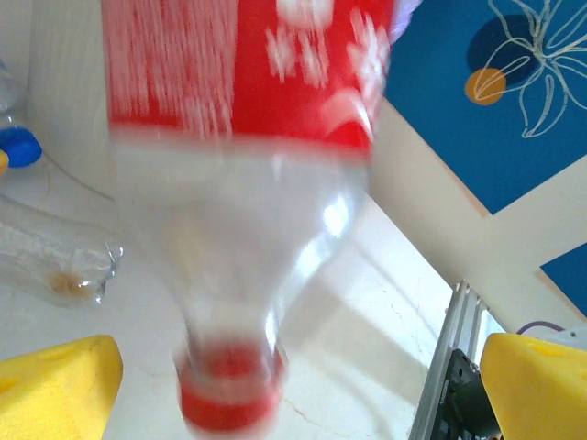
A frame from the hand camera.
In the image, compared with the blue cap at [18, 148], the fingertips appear lower.
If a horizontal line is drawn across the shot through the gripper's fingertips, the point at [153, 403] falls below it.
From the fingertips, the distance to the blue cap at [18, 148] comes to 0.299 m.
